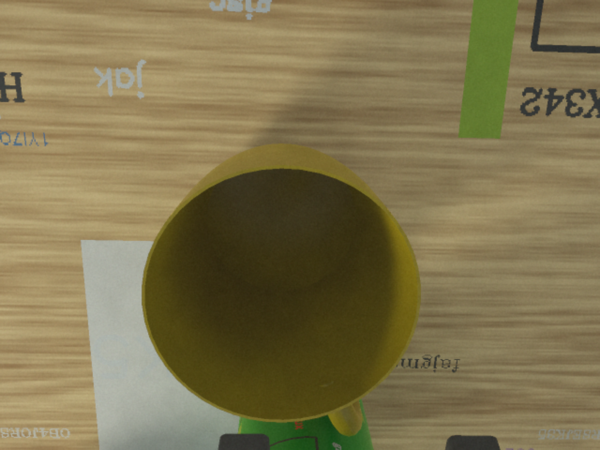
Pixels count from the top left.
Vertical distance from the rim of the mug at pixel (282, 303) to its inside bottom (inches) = 4 inches
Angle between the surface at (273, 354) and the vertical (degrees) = 3°
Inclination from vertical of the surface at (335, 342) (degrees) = 3°
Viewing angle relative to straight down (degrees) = 17°
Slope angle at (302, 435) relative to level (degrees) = 90°
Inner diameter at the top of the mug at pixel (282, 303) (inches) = 3 inches
